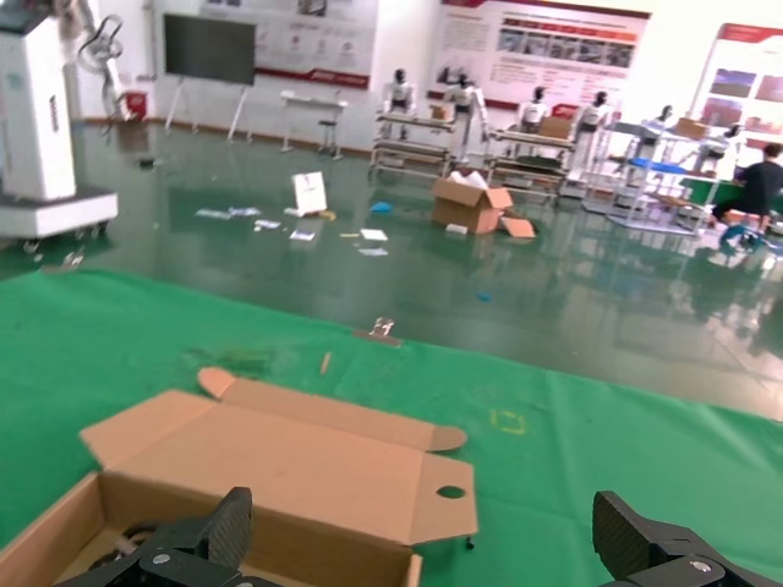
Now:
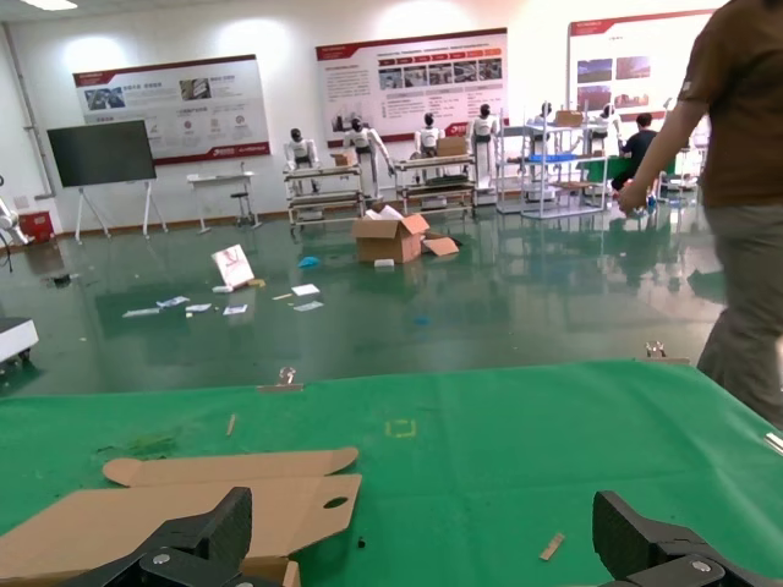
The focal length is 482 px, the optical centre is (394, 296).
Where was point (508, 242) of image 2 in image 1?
[582, 241]
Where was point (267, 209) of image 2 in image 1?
[350, 145]
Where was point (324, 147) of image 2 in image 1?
[424, 96]
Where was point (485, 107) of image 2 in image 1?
[601, 94]
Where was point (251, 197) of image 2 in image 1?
[338, 128]
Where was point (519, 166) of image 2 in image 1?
[618, 166]
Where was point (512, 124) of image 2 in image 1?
[624, 119]
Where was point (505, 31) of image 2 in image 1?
[648, 17]
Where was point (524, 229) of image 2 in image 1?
[603, 232]
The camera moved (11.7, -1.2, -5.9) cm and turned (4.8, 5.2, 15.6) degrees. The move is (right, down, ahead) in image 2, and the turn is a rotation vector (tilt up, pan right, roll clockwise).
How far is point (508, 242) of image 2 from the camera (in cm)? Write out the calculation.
Same point in image 1: (582, 241)
Lens distortion: small
Corrected for the turn = (582, 241) rotated by (-4.8, -5.2, -15.6) degrees = (517, 241)
Disparity in x = 517 - 508 = 9 px, too small to triangulate
Depth by eye ≈ 509.0 cm
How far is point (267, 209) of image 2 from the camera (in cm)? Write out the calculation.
Same point in image 1: (350, 145)
Lens distortion: small
Corrected for the turn = (350, 145) rotated by (-4.8, -5.2, -15.6) degrees = (274, 209)
Disparity in x = 274 - 267 = 7 px, too small to triangulate
Depth by eye ≈ 668.5 cm
